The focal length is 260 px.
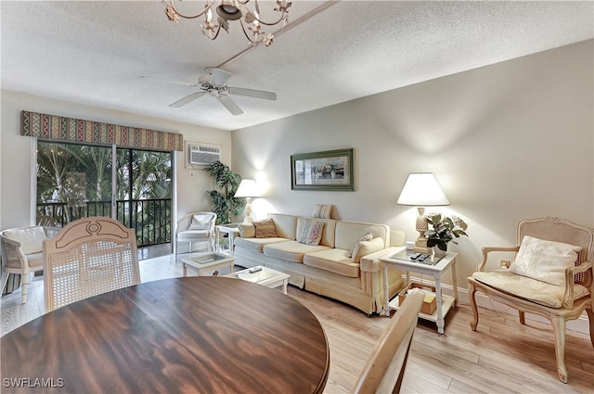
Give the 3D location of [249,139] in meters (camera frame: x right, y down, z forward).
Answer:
(-0.96, -1.16, 5.32)

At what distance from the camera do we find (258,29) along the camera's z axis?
4.08 feet

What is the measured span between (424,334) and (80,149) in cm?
508

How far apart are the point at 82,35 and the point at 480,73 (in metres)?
3.65

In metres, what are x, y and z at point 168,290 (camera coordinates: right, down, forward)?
(-0.64, 0.47, 1.32)

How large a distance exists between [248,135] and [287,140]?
112cm

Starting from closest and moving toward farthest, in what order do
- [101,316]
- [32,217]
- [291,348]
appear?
1. [291,348]
2. [101,316]
3. [32,217]

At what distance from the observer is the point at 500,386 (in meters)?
1.69

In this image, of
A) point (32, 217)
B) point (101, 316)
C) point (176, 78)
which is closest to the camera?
point (101, 316)

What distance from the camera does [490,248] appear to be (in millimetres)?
2439

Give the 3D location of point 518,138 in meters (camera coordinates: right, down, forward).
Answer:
(2.12, -0.56, 2.54)

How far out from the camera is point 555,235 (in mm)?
2283

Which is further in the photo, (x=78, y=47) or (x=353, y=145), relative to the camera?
(x=353, y=145)

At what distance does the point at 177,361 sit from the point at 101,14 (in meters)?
2.33

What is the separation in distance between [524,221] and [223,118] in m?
4.36

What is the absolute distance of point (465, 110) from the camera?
282 centimetres

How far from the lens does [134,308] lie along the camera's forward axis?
112cm

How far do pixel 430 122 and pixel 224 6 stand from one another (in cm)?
268

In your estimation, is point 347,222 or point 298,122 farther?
point 298,122

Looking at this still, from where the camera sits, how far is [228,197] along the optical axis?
17.7ft

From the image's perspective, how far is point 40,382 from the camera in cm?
69

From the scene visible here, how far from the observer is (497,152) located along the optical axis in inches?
104

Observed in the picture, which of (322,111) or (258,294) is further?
(322,111)
